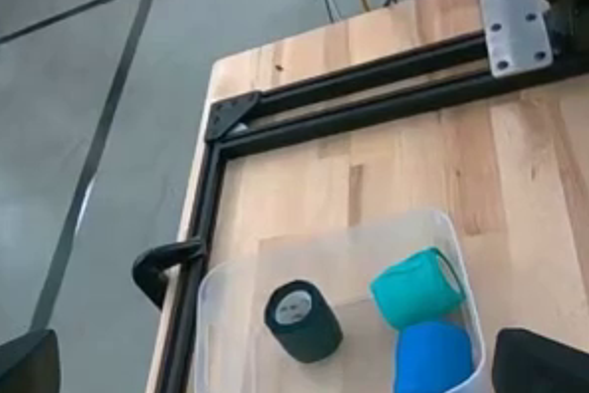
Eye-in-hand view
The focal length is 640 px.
How long is it, the dark green roll at <302, 322>?
A: 6.4 cm
B: 10.0 cm
A
I need the width of the teal-green bandage roll at <417, 292>.
A: 12.6 cm
B: 4.0 cm
C: 5.9 cm
D: 8.6 cm
C
Edge to edge, how wide is the dark green roll at <302, 322>?
A: 4.5 cm
B: 1.3 cm
C: 2.0 cm
D: 3.0 cm
A
